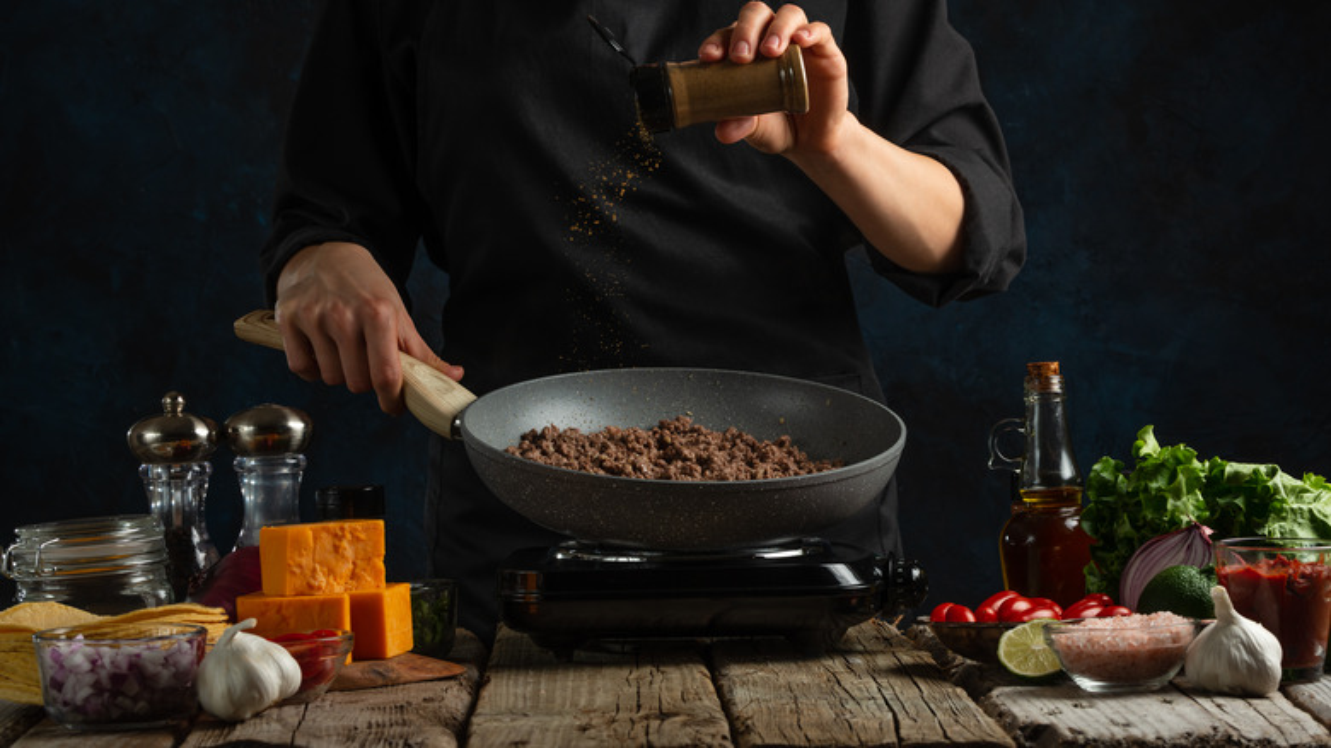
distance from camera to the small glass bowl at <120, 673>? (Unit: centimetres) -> 115 cm
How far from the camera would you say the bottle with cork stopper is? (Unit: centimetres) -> 151 cm
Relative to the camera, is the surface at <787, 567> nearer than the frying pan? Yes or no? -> yes
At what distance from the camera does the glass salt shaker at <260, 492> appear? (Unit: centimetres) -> 143 cm
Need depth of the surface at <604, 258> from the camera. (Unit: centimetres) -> 167 cm
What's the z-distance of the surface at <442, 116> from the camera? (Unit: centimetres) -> 169 cm
